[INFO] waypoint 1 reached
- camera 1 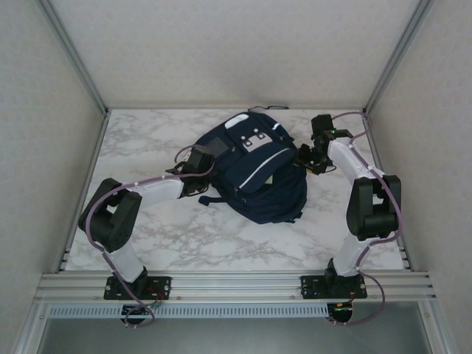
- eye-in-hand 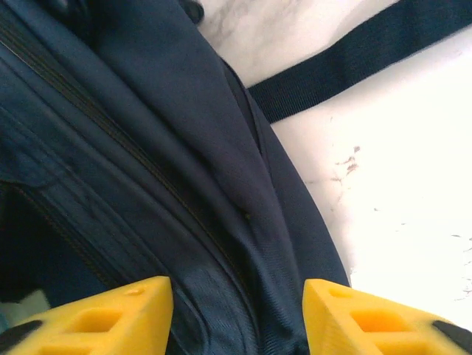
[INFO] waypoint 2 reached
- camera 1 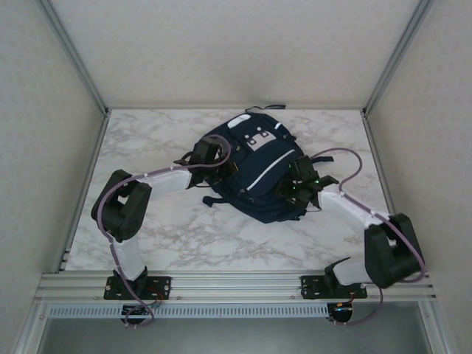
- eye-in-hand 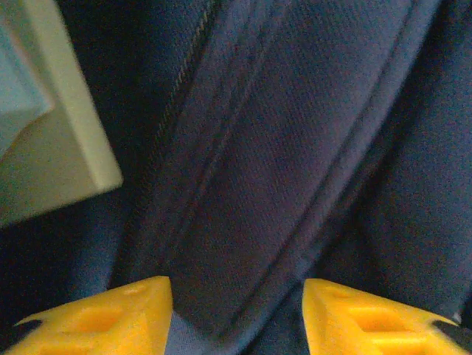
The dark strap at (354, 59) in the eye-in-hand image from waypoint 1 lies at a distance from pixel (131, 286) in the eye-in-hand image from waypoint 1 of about 14.2 centimetres.
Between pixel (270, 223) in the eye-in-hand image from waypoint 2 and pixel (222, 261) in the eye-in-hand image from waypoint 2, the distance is 2.2 centimetres.
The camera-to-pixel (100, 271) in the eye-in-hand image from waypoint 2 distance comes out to 10.9 centimetres.
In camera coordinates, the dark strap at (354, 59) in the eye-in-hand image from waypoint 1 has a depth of 14.5 centimetres.
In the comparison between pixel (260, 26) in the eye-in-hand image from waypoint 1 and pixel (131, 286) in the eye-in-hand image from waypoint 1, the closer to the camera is pixel (131, 286) in the eye-in-hand image from waypoint 1.
